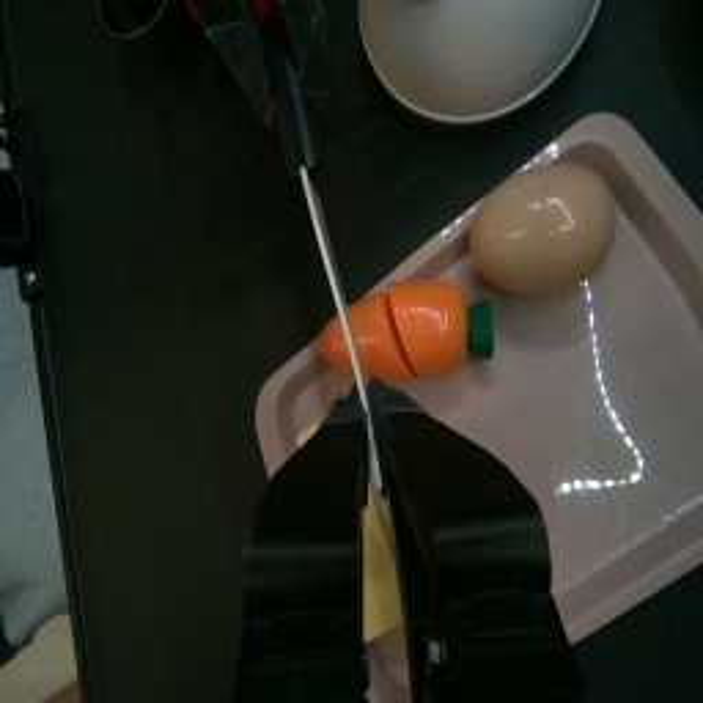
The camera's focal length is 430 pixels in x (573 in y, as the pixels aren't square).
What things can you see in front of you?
I can see a toy carrot, a brown egg-shaped object, a pinkish tray, part of a pale rounded dish or lid, and something yellow partly hidden by my gripper.

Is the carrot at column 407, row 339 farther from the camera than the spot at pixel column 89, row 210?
No.

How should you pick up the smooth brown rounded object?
Grip gently around its middle.

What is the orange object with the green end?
It is a toy carrot with a cut line across it.

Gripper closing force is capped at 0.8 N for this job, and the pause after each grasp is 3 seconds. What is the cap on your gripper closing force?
0.8 N

